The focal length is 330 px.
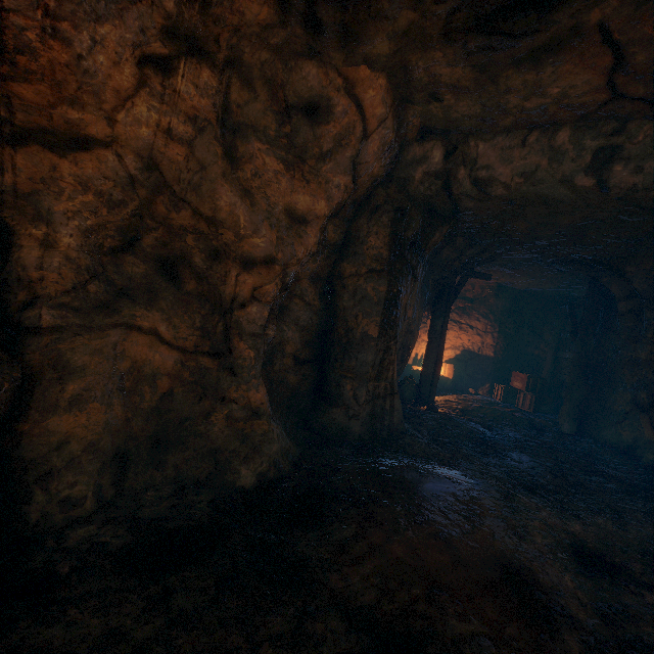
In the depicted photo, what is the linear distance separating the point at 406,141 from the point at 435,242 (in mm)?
2157

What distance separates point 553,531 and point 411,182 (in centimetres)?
529

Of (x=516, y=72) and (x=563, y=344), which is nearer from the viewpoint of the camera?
(x=516, y=72)

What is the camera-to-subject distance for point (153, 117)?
3.10 metres

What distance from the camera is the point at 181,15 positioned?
275 cm

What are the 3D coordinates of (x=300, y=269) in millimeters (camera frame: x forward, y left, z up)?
(5371, 428, 948)

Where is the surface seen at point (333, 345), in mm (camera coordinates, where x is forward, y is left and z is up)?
(5879, -119, -340)

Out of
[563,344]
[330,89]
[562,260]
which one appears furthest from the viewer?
[563,344]

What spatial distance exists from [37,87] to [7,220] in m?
1.38

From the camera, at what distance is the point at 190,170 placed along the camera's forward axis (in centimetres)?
350

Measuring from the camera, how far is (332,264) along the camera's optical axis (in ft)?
20.1

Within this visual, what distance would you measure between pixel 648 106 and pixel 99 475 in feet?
23.9

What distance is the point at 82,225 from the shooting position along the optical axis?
338 centimetres

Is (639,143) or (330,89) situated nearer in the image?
(330,89)

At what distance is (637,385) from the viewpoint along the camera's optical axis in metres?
7.50

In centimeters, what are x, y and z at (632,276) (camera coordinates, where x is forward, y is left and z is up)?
(700, -653, 108)

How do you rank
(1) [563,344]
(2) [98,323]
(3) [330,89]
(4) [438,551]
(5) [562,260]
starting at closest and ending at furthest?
1. (4) [438,551]
2. (2) [98,323]
3. (3) [330,89]
4. (5) [562,260]
5. (1) [563,344]

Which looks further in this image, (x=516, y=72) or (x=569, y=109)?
(x=569, y=109)

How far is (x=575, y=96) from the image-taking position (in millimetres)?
3990

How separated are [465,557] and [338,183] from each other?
15.4ft

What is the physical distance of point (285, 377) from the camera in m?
5.86

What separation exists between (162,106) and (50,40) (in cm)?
98

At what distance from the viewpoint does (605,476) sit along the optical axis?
6.25 meters
